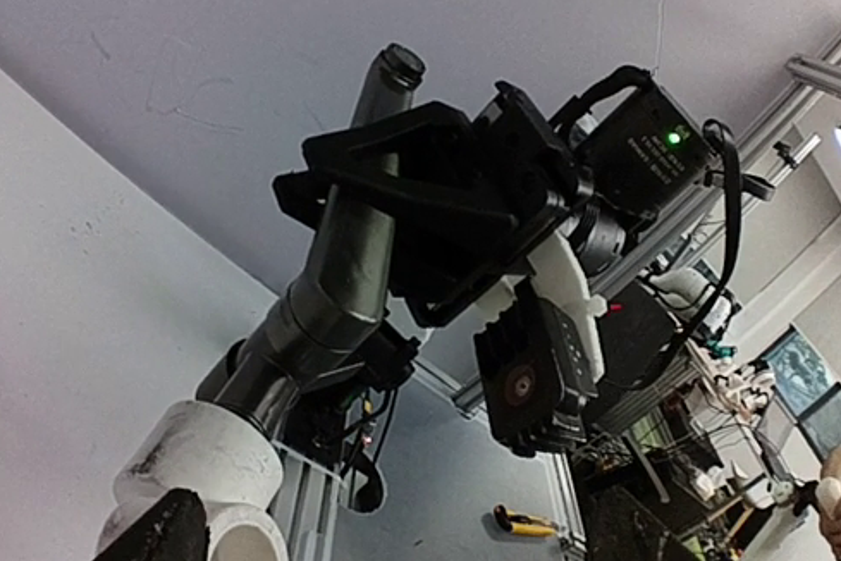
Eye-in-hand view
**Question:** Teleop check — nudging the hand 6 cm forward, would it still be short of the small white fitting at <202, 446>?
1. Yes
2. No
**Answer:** 2.

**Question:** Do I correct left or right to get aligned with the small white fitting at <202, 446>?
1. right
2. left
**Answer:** 2.

